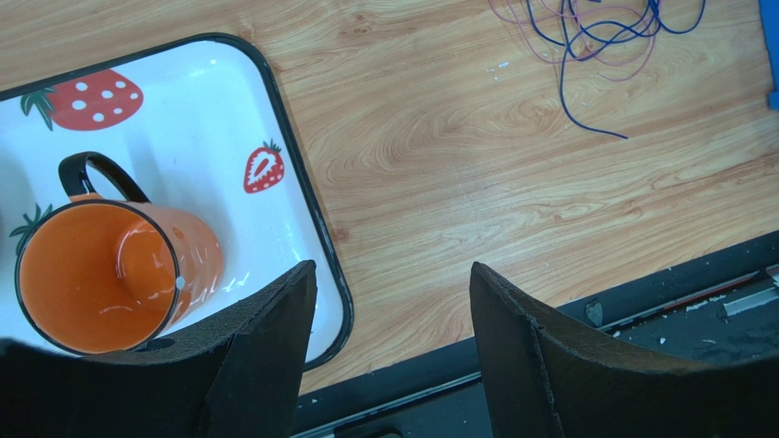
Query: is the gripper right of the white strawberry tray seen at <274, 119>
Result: Yes
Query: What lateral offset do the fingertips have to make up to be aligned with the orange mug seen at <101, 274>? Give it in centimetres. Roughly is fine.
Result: left by 21
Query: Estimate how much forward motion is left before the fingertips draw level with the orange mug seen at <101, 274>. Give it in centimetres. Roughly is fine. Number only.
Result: 7
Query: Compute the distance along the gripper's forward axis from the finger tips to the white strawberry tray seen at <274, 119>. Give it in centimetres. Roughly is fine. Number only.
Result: 18
